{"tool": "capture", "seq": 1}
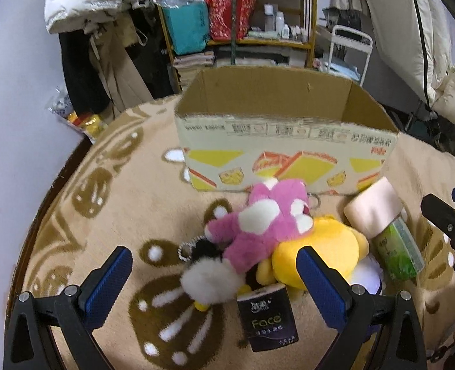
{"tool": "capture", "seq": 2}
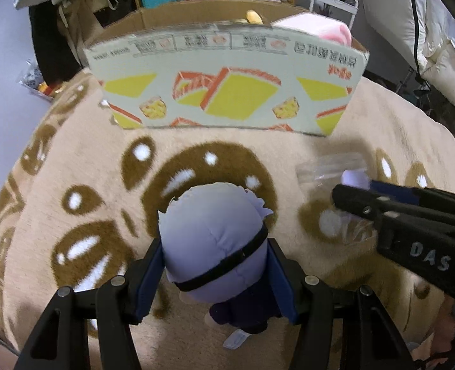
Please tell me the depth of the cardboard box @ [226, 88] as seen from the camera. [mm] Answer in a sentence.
The cardboard box @ [226, 88] appears at a camera distance of 153 millimetres.
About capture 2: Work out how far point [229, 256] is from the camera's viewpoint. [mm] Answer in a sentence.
From where the picture was taken, point [229, 256] is about 91 millimetres away.
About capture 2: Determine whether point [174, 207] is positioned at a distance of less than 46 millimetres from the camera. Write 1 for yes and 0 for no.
0
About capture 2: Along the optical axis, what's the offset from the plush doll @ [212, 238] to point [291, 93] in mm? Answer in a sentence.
The extra depth of point [291, 93] over the plush doll @ [212, 238] is 60 millimetres.
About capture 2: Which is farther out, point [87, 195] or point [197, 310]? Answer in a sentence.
Of point [87, 195] and point [197, 310], the one farther from the camera is point [87, 195].
